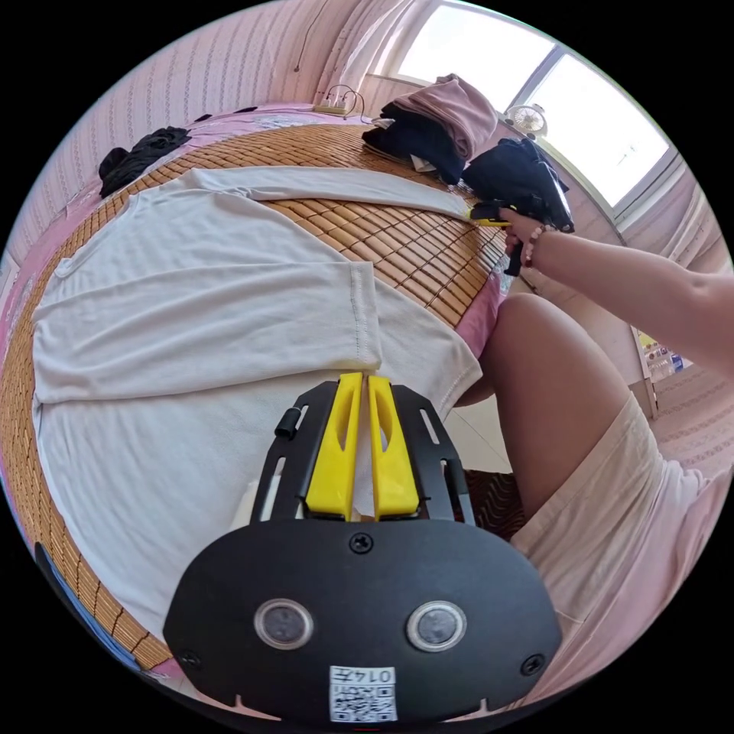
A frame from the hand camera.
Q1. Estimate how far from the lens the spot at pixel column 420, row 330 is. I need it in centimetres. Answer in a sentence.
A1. The spot at pixel column 420, row 330 lies at roughly 22.7 centimeters from the camera.

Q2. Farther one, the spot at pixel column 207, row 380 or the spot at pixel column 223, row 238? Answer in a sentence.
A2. Between the spot at pixel column 207, row 380 and the spot at pixel column 223, row 238, the object deeper in the scene is the spot at pixel column 223, row 238.

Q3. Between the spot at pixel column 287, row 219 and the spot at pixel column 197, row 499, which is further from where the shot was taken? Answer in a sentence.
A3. Depth comparison of the spot at pixel column 197, row 499 and the spot at pixel column 287, row 219: the farther is the spot at pixel column 287, row 219.

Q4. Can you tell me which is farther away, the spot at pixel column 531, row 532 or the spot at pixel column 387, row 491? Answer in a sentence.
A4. Comparing the spot at pixel column 387, row 491 and the spot at pixel column 531, row 532, the more distant object is the spot at pixel column 531, row 532.

